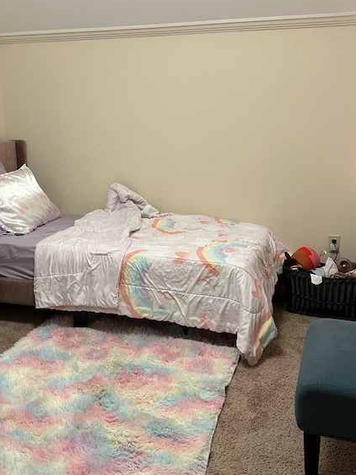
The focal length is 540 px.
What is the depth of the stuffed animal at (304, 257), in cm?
353.3
